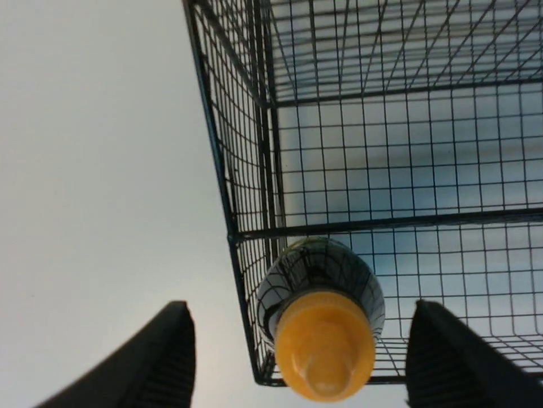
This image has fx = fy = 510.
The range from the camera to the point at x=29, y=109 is 14 in.
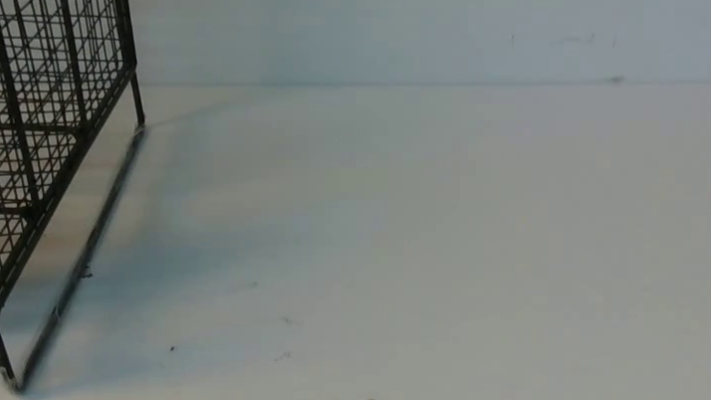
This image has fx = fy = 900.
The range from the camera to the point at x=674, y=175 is 19 in.
